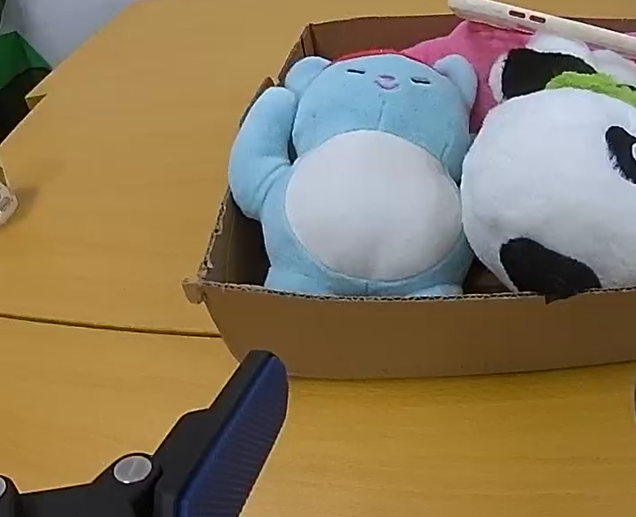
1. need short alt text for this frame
Plush toys packed in an open box on a wooden table, with a gripper finger in the foreground.
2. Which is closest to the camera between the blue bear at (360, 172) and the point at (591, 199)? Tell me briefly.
The point at (591, 199), it seems.
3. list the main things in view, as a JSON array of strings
["light blue plush bear", "black and white plush toy", "pink plush", "cardboard box", "white phone-like object", "wooden table", "black and blue gripper finger"]
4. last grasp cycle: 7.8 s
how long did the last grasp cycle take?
7.8 s
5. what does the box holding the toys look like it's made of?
It looks like it's made of brown corrugated cardboard.
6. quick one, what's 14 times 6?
14 times 6 is 84.
